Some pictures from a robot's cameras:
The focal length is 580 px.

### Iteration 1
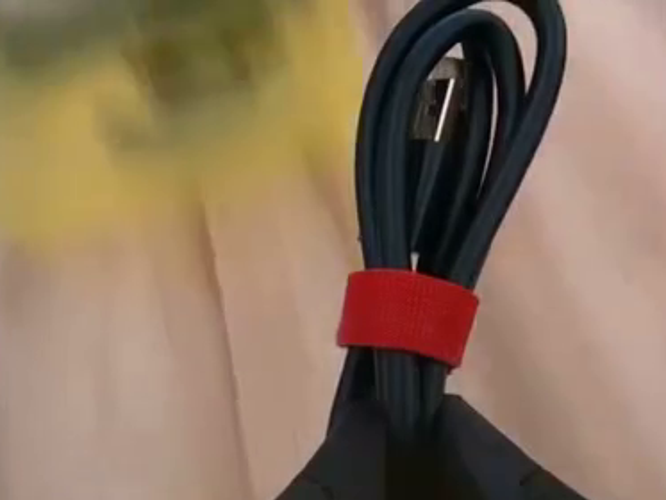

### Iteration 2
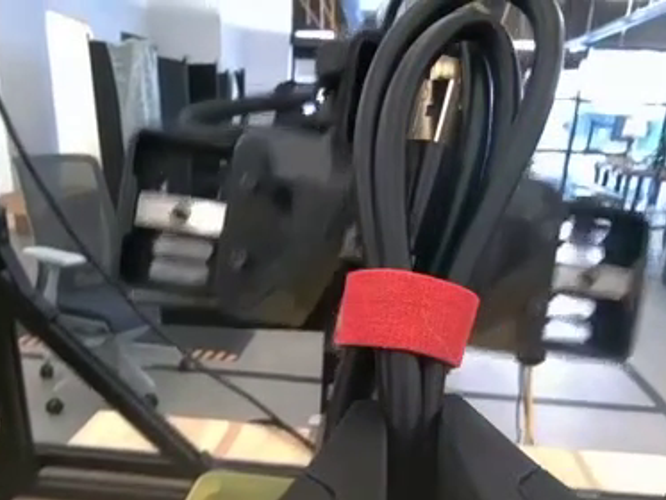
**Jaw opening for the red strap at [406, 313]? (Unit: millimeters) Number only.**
13

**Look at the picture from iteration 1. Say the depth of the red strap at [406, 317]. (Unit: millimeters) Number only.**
96

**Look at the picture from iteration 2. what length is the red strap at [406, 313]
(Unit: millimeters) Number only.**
23

